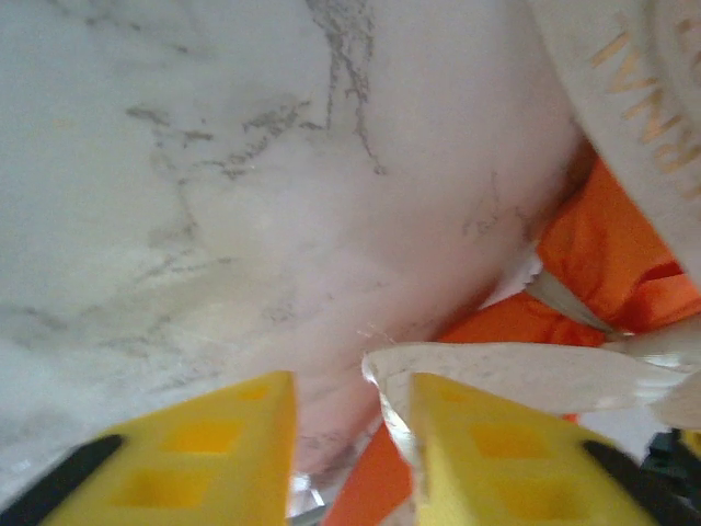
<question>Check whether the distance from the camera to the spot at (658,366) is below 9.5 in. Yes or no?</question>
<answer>Yes</answer>
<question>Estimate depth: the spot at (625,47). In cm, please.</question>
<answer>Its depth is about 8.6 cm.</answer>
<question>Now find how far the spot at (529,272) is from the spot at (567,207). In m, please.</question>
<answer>Close to 0.051 m.</answer>
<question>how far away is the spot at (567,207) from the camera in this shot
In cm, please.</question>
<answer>It's 15.2 cm away.</answer>
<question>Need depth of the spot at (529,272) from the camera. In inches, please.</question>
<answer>I'd say 7.8 in.</answer>
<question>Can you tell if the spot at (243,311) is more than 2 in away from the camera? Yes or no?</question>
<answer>Yes</answer>
